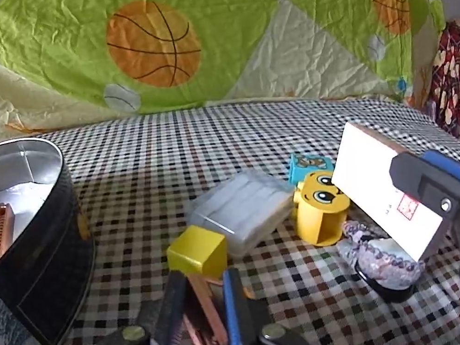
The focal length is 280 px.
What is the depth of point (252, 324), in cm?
8.2
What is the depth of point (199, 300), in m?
0.112
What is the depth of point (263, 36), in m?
0.432
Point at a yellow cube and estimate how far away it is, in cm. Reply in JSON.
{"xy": [197, 251], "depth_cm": 15.7}
